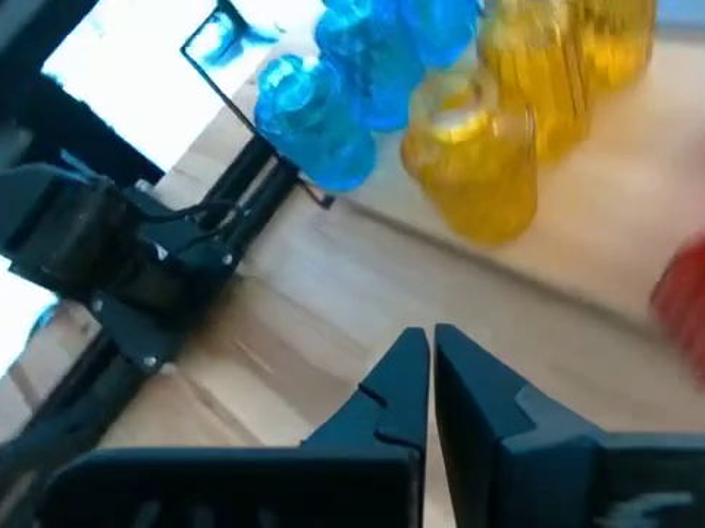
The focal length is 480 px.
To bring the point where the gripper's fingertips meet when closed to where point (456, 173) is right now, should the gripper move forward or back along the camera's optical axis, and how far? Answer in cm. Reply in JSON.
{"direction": "forward", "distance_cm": 12.7}

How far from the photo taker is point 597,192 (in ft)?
0.923

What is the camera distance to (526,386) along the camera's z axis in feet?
0.239

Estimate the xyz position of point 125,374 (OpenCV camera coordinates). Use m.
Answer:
(-0.194, 0.095, 0.422)

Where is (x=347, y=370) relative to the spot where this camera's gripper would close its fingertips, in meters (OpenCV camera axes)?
(-0.021, 0.059, 0.242)

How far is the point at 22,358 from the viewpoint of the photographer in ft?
1.719

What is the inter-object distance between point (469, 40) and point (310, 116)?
0.159m

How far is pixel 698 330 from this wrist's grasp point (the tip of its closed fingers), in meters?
0.185

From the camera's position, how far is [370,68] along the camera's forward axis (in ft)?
1.107

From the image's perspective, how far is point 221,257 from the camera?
0.425m

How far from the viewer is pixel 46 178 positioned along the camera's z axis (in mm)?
335

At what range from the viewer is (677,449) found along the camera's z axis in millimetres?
34

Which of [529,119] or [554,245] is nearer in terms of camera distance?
[529,119]

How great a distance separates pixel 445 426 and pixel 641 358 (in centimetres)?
23.9

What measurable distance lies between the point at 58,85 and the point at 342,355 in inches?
22.90

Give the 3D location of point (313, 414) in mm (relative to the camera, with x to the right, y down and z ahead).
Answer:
(-27, 109, 347)

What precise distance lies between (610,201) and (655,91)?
8.7 cm

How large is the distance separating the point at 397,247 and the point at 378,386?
0.309 m

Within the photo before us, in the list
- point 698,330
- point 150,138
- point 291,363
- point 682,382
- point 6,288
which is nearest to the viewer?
point 698,330

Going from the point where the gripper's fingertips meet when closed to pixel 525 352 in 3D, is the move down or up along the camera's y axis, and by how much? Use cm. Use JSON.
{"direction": "down", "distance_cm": 3.9}

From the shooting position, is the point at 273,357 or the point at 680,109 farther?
the point at 273,357

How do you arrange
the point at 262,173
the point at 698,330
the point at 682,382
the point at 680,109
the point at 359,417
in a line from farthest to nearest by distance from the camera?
the point at 262,173 > the point at 680,109 > the point at 682,382 > the point at 698,330 > the point at 359,417

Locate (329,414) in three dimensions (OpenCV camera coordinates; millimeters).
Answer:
(-15, 107, 341)

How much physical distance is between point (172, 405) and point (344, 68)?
0.992ft

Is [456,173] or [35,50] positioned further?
[35,50]

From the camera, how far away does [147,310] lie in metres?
0.409

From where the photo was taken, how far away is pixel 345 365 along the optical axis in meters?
0.353
